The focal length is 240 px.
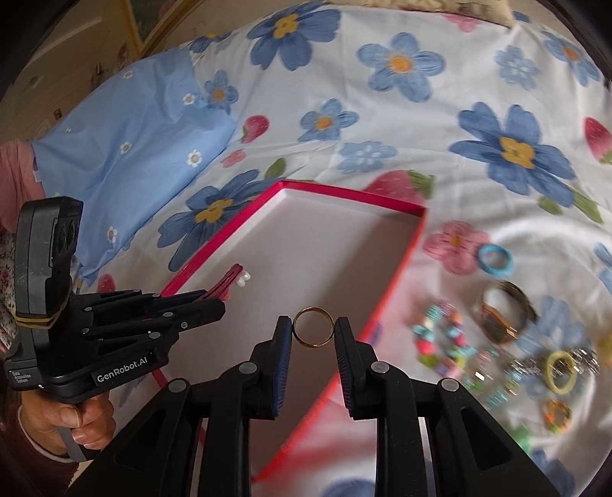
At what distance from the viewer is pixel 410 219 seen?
23.8 cm

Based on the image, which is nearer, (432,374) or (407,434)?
(407,434)

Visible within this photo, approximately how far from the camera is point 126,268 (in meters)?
0.396

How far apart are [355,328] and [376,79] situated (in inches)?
19.50

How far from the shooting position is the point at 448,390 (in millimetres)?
62

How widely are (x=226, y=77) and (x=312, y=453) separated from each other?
859 millimetres

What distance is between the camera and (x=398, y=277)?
0.178 meters

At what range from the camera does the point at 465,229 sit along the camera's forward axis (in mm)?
231

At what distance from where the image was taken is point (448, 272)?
211mm

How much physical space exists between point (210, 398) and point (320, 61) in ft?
1.999

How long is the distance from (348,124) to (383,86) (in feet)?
0.403

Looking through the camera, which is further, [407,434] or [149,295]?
[149,295]

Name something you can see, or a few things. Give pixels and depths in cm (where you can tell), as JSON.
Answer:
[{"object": "yellow ring", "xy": [561, 371]}, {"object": "watch", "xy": [505, 314]}, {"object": "blue ring", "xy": [496, 261]}, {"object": "thin gold ring", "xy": [314, 327]}, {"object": "small orange ring", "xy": [557, 415]}, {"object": "flowered bedsheet", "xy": [402, 114], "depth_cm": 40.2}]

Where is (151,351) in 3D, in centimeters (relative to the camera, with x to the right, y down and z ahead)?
(-8.6, 4.8, 10.0)

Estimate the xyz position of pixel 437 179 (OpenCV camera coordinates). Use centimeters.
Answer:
(19.1, -12.4, 30.3)

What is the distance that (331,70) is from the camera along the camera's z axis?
40.4 cm

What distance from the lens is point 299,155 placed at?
470 mm

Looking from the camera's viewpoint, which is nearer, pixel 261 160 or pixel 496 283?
pixel 496 283
